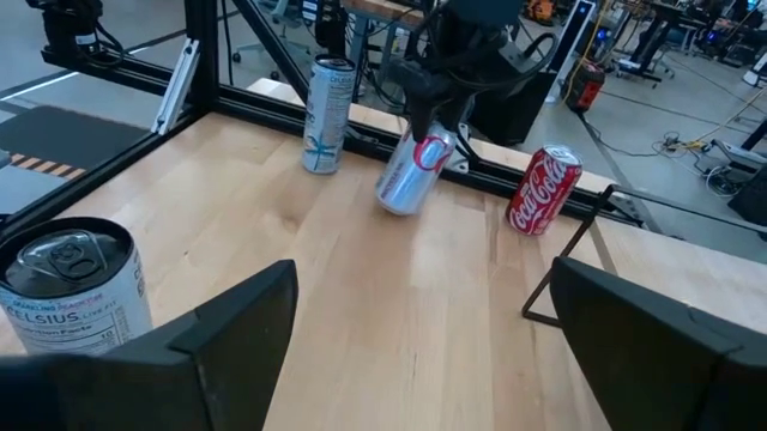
What is the true 3D distance from the silver Diet Coke can near column 420, row 157 to the black lid near column 62, row 258?
1. 359 mm
2. 253 mm
1
From this photo, how wide is the silver Diet Coke can near column 420, row 157?
1. 107 mm
2. 62 mm
3. 186 mm
4. 35 mm
2
Figure out the length of the silver Diet Coke can near column 420, row 157.
1. 59 mm
2. 122 mm
2
How far does the camera sit from the can lid near column 560, row 151?
1. 504 mm
2. 261 mm
3. 972 mm
1
Which has the larger depth value, the silver Diet Coke can near column 420, row 157 or the black lid near column 62, row 258?
1. the black lid
2. the silver Diet Coke can
2
